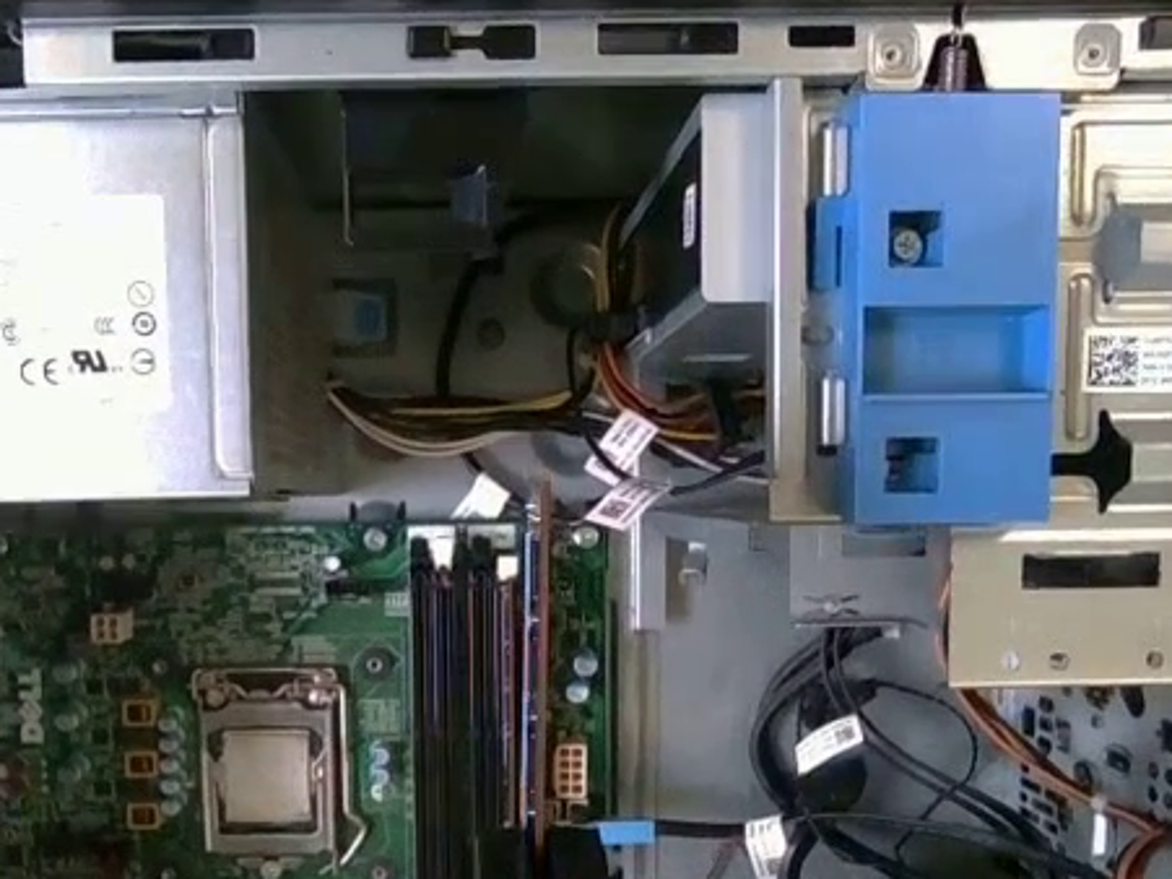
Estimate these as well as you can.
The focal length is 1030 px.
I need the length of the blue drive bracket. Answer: Approximately 82mm.
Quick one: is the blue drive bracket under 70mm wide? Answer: Yes.
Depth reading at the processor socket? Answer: Approximately 357mm.
